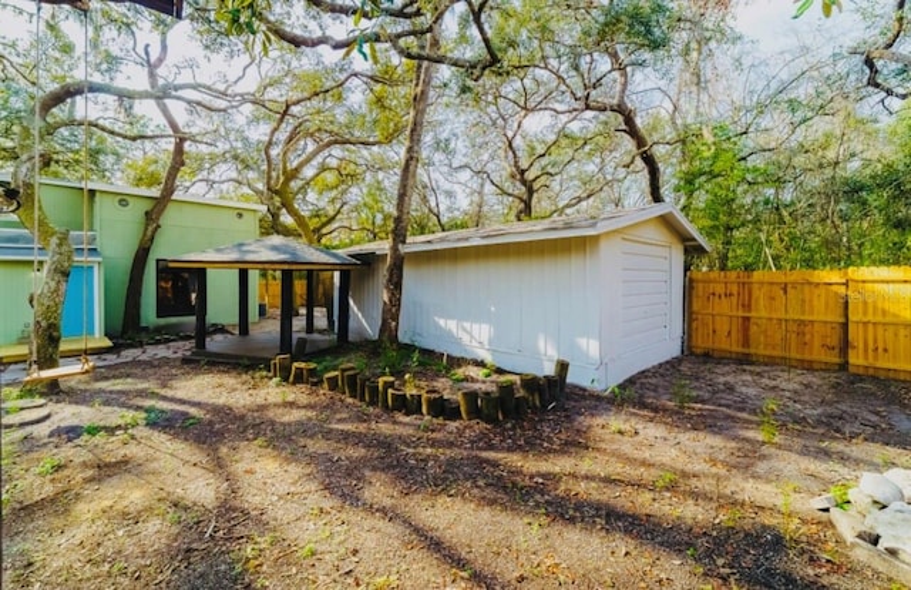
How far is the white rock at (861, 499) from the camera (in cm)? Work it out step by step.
Edge pixels: (849, 489), (876, 511)
Real size ≈ 25.9 cm
Size in pixels = √((876 - 849)² + (511 - 489)²) = 35 px
Focal length ≈ 440 px
Depth = focal length × real size / size in pixels = 440 × 25.9 / 35 = 325.6 cm
